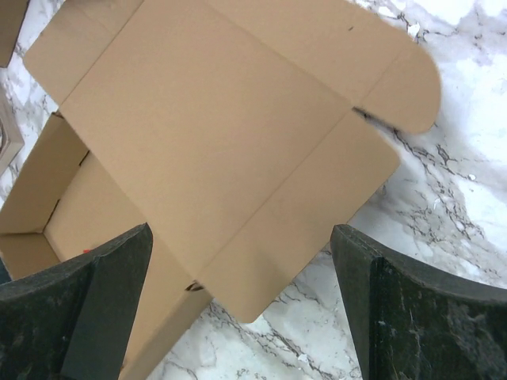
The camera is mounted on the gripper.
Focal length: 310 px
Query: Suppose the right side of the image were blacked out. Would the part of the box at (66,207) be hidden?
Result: no
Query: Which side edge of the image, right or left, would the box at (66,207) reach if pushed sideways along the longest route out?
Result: right
